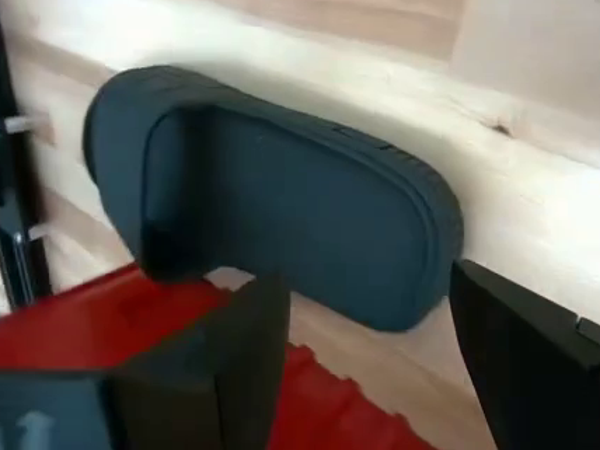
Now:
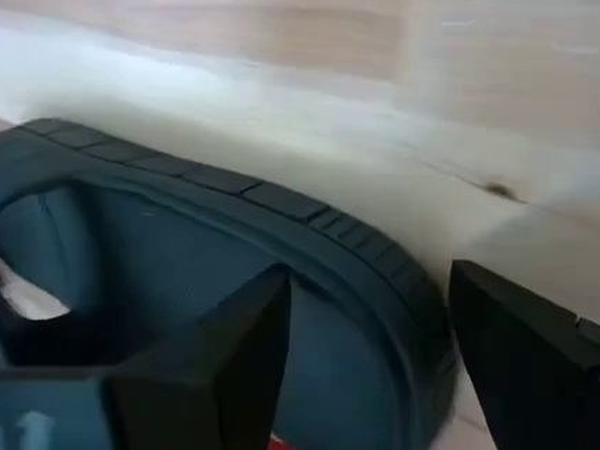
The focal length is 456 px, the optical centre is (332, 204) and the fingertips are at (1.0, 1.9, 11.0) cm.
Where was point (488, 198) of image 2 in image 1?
[493, 134]
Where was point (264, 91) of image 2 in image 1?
[362, 63]
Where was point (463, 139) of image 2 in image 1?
[484, 96]
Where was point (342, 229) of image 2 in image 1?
[405, 156]
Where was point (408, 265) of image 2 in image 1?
[442, 183]
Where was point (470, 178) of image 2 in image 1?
[485, 121]
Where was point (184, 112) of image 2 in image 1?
[292, 73]
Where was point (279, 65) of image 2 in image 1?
[375, 45]
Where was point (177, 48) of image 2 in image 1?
[302, 28]
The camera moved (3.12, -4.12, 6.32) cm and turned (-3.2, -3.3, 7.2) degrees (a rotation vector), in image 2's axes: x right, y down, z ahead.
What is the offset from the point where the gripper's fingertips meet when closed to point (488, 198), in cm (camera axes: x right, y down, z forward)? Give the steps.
Same point in image 1: (493, 134)
Lens distortion: small
With the camera's turn undone = (493, 134) rotated by (3.2, 3.3, -7.2) degrees = (513, 84)
Shift in y = 84 - 198 = -114 px
Pixels from centre = 84 - 204 = -120 px
Depth = (focal length * move down - pixels from centre * move ahead) / shift = (456 * (-4.12) - (-120) * 6.32) / (-114) = (-1878.72 - (-758.4)) / (-114) = -1120.32 / (-114) = 9.8 cm
Right of the camera = (x - centre x) * depth / focal length = (488 - 332) * 9.8 / 456 = 3.4 cm
Down from the camera = (y - centre y) * depth / focal length = (198 - 204) * 9.8 / 456 = -0.1 cm
Offset = (right, down, depth) - fingertips = (3.4, -0.1, 9.8) - (1.0, 1.9, 11.0) = (2.4, -2.0, -1.2) cm
Would closing now pinch that exact spot? no
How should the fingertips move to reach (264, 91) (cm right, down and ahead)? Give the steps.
Same point in image 1: (362, 63)
Lens distortion: small
With the camera's turn undone = (362, 63) rotated by (3.2, 3.3, -7.2) degrees = (369, 30)
Shift in x = 369 - 264 = 105 px
Pixels from centre = 369 - 332 = 37 px
Depth = (focal length * move right - pixels from centre * move ahead) / shift = (456 * 3.12 - 37 * 6.32) / 105 = (1422.72 - 233.84) / 105 = 1188.88 / 105 = 11.3 cm
Right of the camera = (x - centre x) * depth / focal length = (264 - 332) * 11.3 / 456 = -1.7 cm
Down from the camera = (y - centre y) * depth / focal length = (91 - 204) * 11.3 / 456 = -2.8 cm
Offset = (right, down, depth) - fingertips = (-1.7, -2.8, 11.3) - (1.0, 1.9, 11.0) = (-2.7, -4.7, 0.3) cm
Would closing now pinch that exact spot? no
